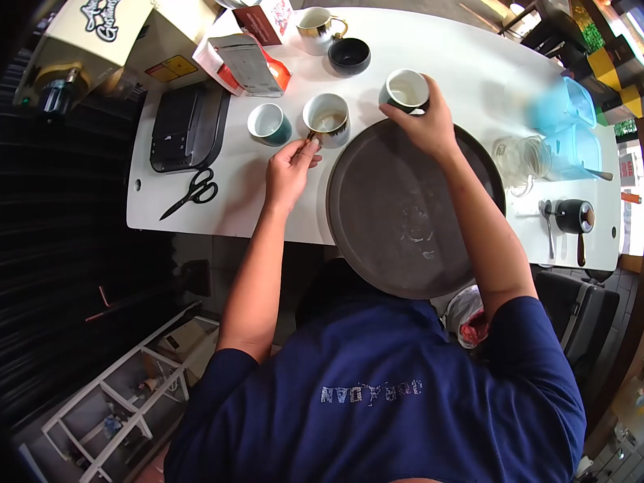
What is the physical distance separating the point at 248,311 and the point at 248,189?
257 millimetres

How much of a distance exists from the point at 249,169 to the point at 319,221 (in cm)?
18.3

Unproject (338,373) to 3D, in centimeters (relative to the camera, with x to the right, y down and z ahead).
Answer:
(1.4, 12.8, 21.6)

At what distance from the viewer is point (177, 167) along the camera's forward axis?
48.0 centimetres

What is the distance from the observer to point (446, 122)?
0.965 ft

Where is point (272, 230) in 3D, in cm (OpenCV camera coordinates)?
(-7.4, -1.7, 36.6)

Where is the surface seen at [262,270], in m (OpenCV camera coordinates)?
(-0.088, 0.043, 0.360)

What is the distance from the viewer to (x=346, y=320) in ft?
1.058

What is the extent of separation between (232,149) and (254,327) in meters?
0.365

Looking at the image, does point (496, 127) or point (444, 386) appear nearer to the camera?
point (444, 386)

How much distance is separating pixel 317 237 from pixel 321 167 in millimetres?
135

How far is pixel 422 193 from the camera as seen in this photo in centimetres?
42.4

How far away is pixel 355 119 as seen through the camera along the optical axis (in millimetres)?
440

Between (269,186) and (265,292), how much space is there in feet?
0.531

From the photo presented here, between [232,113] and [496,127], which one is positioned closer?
[496,127]

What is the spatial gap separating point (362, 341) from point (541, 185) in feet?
1.769

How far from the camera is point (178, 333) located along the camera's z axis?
1.203m

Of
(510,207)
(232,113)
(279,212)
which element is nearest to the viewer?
(279,212)

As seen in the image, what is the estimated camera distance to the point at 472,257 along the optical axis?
31.8 centimetres

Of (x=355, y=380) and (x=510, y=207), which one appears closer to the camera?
(x=355, y=380)

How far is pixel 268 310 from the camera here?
368 mm

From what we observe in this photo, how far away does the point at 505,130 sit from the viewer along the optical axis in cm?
38.3

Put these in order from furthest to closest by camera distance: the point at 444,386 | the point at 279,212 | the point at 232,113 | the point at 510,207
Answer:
1. the point at 232,113
2. the point at 510,207
3. the point at 279,212
4. the point at 444,386
